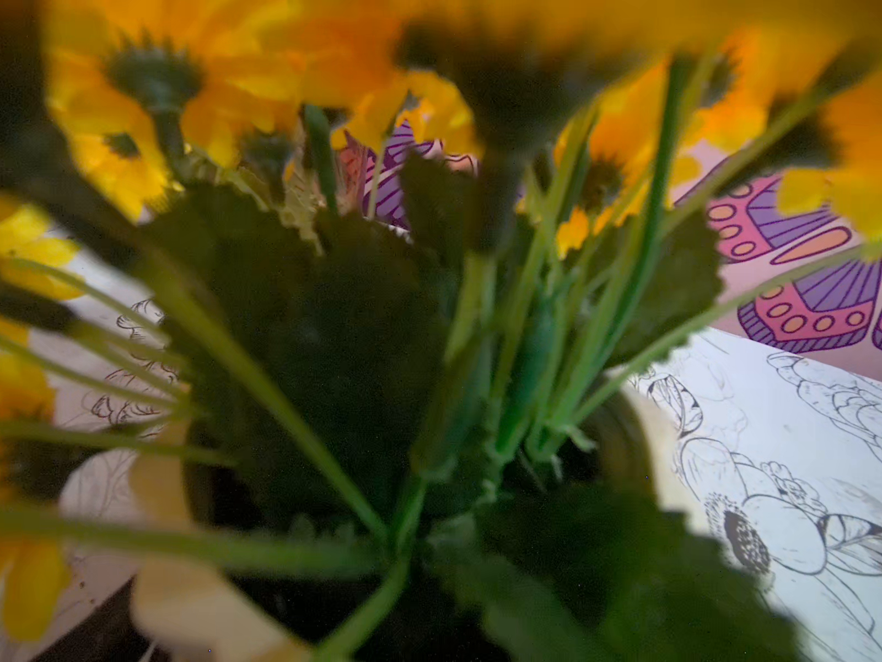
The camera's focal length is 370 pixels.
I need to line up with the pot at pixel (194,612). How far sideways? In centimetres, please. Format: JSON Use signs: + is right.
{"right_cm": -2.7}
